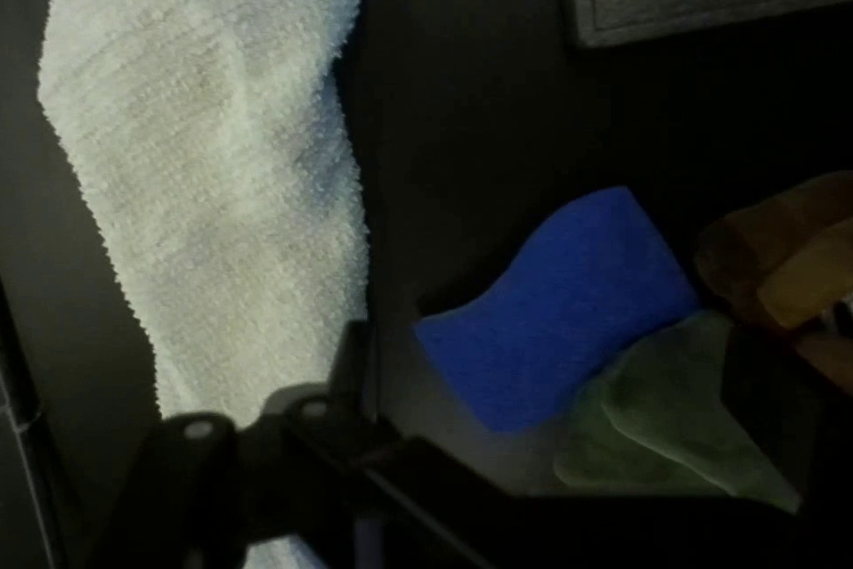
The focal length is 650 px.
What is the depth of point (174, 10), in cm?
23.8
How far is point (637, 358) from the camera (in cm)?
27.2
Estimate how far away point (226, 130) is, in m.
0.256
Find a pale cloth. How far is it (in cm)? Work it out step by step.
Location: (212, 159)
Opposite edges: (76, 176), (359, 177)
Apparent span = √((359 − 76)² + (177 − 176)²) = 283 px
True span ≈ 11.5 cm
Depth = focal length × true span ÷ apparent span = 650 × 11.5 ÷ 283 = 26.4 cm
